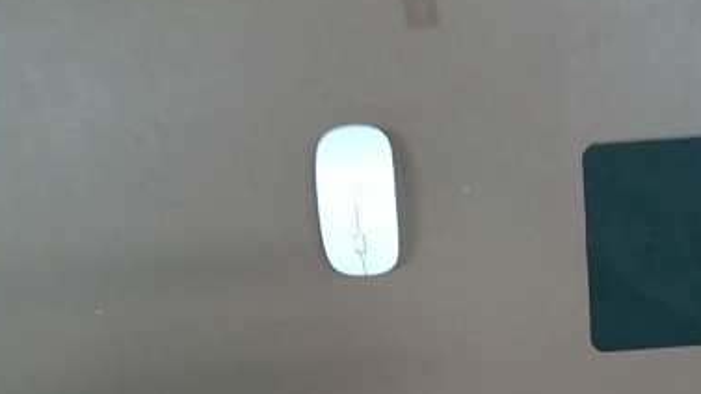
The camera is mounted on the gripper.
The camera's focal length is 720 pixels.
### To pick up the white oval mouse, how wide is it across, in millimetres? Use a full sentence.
Edge to edge, the white oval mouse spans 62 mm.

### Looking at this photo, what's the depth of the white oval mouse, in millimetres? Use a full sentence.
In this image, the depth of the white oval mouse is roughly 539 mm.

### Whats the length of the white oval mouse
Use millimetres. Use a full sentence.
Judging from the image, the white oval mouse is about 115 mm long.

